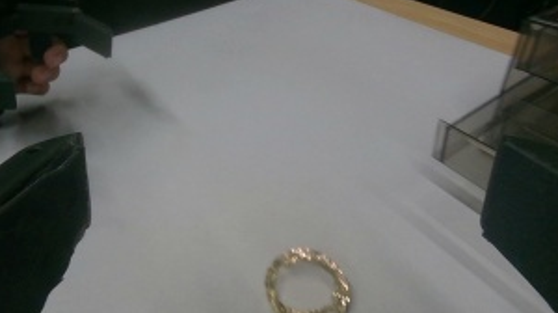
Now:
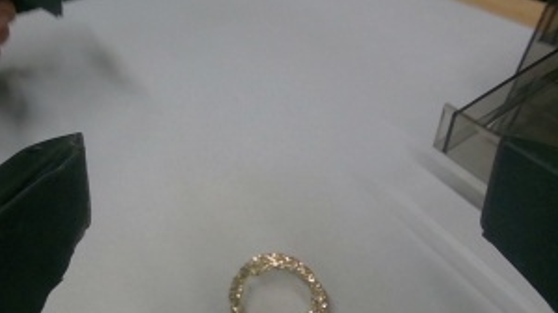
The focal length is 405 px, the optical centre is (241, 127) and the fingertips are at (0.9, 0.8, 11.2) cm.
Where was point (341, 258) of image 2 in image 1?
[358, 251]
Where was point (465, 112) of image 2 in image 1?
[458, 126]
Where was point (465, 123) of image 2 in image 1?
[459, 136]
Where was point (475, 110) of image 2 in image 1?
[466, 125]
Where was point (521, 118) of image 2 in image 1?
[508, 133]
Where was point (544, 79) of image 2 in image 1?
[523, 100]
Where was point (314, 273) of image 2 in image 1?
[336, 263]
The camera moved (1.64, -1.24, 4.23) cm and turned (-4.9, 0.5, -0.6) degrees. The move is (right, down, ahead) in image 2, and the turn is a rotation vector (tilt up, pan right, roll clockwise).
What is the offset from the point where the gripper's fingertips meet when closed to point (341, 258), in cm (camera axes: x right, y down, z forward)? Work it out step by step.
Match in image 1: (358, 251)
Lens distortion: small
Without the rotation = (358, 251) rotated by (4.9, -0.5, 0.6) degrees = (351, 215)
Disparity in y = 215 - 258 = -43 px
Pixels from centre = 215 - 127 = 88 px
Depth = (focal length × move down - pixels from centre × move ahead) / disparity = (405 × (-1.24) - 88 × 4.23) / (-43) = (-502.2 - 372.24) / (-43) = -874.44 / (-43) = 20.3 cm
Right of the camera = (x - centre x) × depth / focal length = (341 - 241) × 20.3 / 405 = 5.0 cm
Down from the camera = (y - centre y) × depth / focal length = (258 - 127) × 20.3 / 405 = 6.6 cm
Offset = (right, down, depth) - fingertips = (5.0, 6.6, 20.3) - (0.9, 0.8, 11.2) = (4.1, 5.8, 9.1) cm
Between the fingers? no
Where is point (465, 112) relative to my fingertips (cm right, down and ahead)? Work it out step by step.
Match in image 1: (458, 126)
Lens distortion: small
Without the rotation = (458, 126) rotated by (4.9, -0.5, 0.6) degrees = (454, 94)
Disparity in y = 94 - 112 = -18 px
Pixels from centre = 94 - 127 = -33 px
Depth = (focal length × move down - pixels from centre × move ahead) / disparity = (405 × (-1.24) - (-33) × 4.23) / (-18) = (-502.2 - (-139.59)) / (-18) = -362.61 / (-18) = 20.1 cm
Right of the camera = (x - centre x) × depth / focal length = (465 - 241) × 20.1 / 405 = 11.1 cm
Down from the camera = (y - centre y) × depth / focal length = (112 - 127) × 20.1 / 405 = -0.7 cm
Offset = (right, down, depth) - fingertips = (11.1, -0.7, 20.1) - (0.9, 0.8, 11.2) = (10.2, -1.5, 8.9) cm
Between the fingers? no
